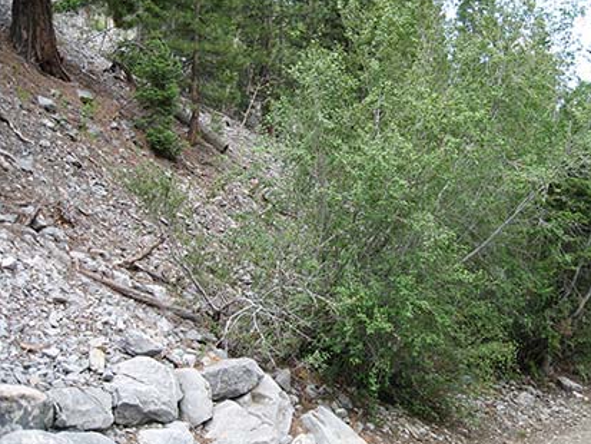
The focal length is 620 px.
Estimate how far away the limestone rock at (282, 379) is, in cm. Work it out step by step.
Edge pixels: (286, 368), (286, 391)
Real size ≈ 18.1 cm
Size in the image = 391 - 368 = 23 px
Depth = focal length * real size / size in the image = 620 * 18.1 / 23 = 487.9 cm
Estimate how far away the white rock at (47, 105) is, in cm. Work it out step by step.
Edge pixels: (37, 101), (56, 107)
Real size ≈ 24.9 cm
Size in the image = sqrt((56 - 37)^2 + (107 - 101)^2) = 20 px
Depth = focal length * real size / size in the image = 620 * 24.9 / 20 = 771.9 cm
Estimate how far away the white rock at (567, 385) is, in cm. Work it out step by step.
Edge pixels: (556, 378), (581, 391)
Real size ≈ 37.2 cm
Size in the image = sqrt((581 - 556)^2 + (391 - 378)^2) = 28 px
Depth = focal length * real size / size in the image = 620 * 37.2 / 28 = 823.7 cm
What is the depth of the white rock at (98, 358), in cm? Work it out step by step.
Edge pixels: (97, 347), (97, 373)
Real size ≈ 15.5 cm
Size in the image = 373 - 347 = 26 px
Depth = focal length * real size / size in the image = 620 * 15.5 / 26 = 369.6 cm
